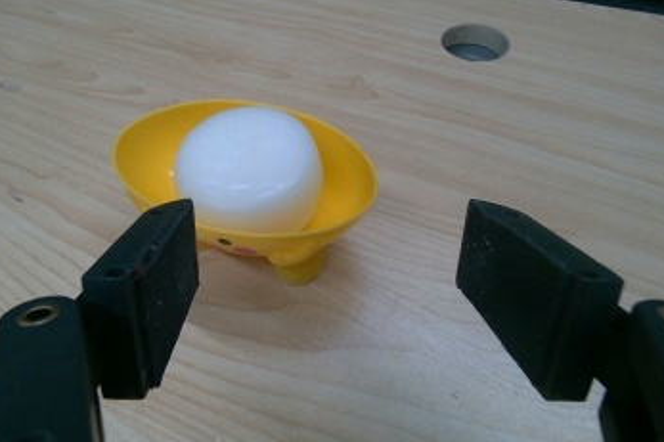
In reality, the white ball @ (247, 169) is 6.4 centimeters wide.
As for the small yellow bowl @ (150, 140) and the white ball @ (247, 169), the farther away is the small yellow bowl.
